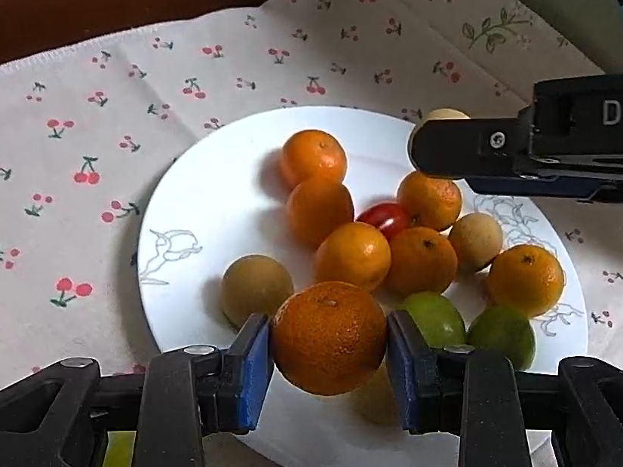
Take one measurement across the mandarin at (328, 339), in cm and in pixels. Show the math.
True size: about 3.0 cm
Edge pixels: (328, 281), (328, 395)
Apparent size = 395 - 281 = 114 px
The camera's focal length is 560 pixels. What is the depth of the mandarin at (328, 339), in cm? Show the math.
Depth = focal length * true size / apparent size = 560 * 3.0 / 114 = 14.7 cm
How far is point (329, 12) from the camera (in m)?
0.39
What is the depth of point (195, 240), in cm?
23.0
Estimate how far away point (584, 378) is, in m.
0.09
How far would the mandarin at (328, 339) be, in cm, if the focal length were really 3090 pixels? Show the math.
Depth = focal length * true size / apparent size = 3090 * 3.0 / 114 = 81.3 cm
